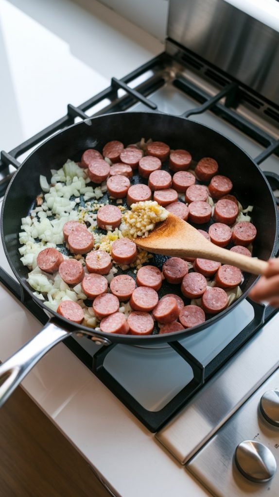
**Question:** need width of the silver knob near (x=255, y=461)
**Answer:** approx. 45 millimetres

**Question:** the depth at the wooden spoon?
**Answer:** approx. 803 millimetres

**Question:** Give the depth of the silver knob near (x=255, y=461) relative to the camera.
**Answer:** approx. 711 millimetres

